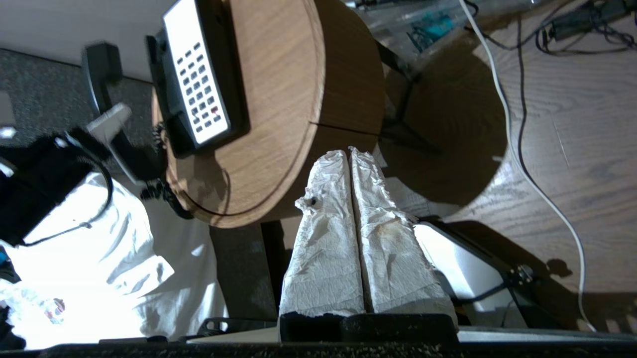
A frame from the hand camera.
Tell me how far it is between the spot at (x=252, y=66) and the spot at (x=389, y=86). In centimeters, please. 64.4
What's the z-distance of the spot at (x=252, y=66) from the camera? In centimeters, please. 43.3
I'd like the distance from the camera to the spot at (x=264, y=98). In centimeters, please. 42.1
